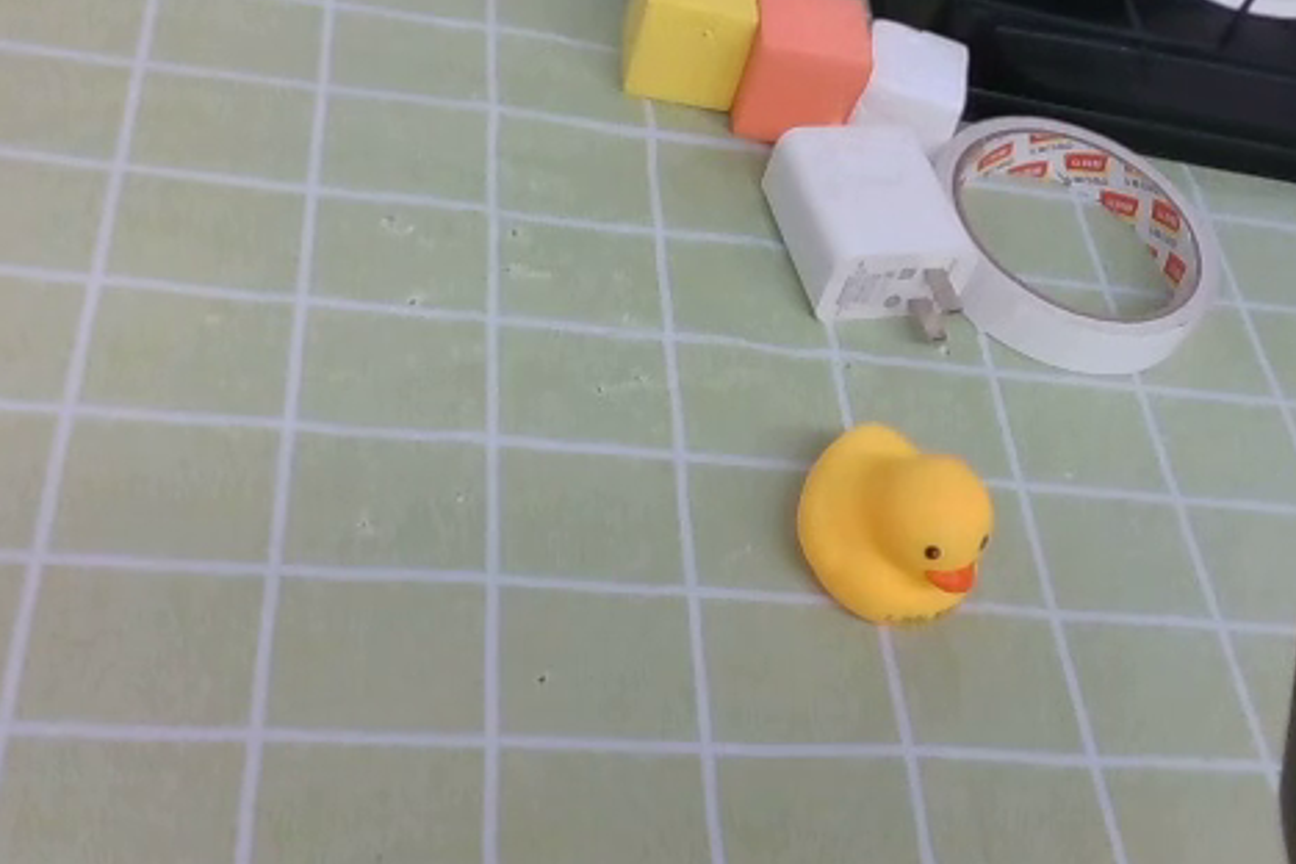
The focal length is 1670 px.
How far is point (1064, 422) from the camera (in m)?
0.476
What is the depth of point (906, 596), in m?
0.399
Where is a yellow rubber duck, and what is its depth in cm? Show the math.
Position in the image: (890, 519)
Opposite edges: (853, 614), (924, 454)
Span in the image = √((924 − 853)² + (614 − 454)²) = 175 px
Actual span ≈ 4.2 cm
Distance = focal length × actual span ÷ span in the image = 1670 × 4.2 ÷ 175 = 40.1 cm
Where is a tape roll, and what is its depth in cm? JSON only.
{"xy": [1014, 145], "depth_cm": 53.7}
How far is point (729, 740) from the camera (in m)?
0.376
